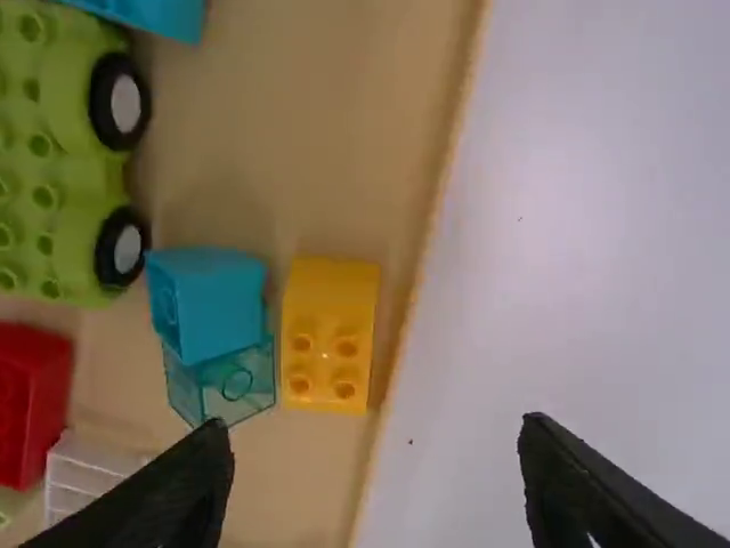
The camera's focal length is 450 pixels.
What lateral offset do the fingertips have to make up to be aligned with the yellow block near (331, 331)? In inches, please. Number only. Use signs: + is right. -0.6
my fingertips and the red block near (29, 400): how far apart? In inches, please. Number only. 6.2
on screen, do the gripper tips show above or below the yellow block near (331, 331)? below
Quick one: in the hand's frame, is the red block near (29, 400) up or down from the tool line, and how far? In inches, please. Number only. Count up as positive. -1.9
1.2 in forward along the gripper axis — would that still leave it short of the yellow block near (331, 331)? yes
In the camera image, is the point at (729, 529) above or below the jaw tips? below
